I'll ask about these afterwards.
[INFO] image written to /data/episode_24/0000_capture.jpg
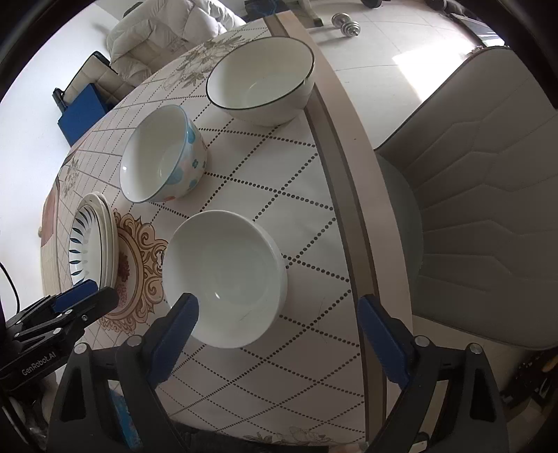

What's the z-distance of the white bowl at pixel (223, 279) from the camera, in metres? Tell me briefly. Depth: 0.203 m.
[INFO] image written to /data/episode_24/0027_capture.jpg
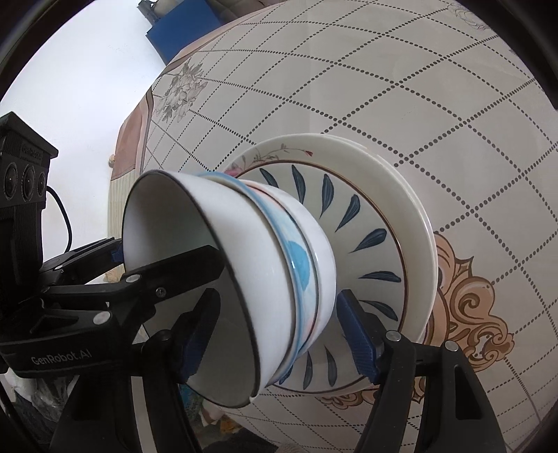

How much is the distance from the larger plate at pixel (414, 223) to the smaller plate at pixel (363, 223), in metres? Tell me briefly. Straight line: 0.033 m.
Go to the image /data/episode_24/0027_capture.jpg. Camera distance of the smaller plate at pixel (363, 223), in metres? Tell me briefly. Maybe 0.121 m.
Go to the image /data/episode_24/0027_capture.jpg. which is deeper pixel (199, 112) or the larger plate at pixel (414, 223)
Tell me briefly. Pixel (199, 112) lies farther out.
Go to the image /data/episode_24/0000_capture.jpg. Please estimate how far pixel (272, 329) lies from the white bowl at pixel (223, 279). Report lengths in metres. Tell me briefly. Somewhere around 0.069 m.
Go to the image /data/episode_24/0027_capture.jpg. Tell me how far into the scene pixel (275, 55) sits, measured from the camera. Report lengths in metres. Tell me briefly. It's 0.178 m away.
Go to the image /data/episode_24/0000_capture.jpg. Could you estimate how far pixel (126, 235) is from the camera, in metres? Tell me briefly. About 0.270 m.
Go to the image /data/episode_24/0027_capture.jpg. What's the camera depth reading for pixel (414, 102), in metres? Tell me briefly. Maybe 0.115 m.
